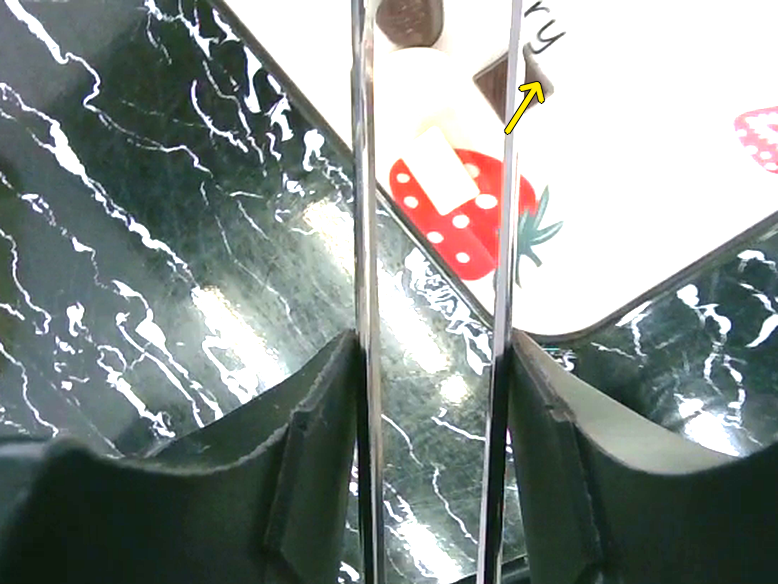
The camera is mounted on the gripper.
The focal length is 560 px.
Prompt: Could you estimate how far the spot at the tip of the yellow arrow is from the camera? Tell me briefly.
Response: The spot at the tip of the yellow arrow sits about 24.5 cm away.

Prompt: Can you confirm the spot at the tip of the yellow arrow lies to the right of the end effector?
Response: Yep.

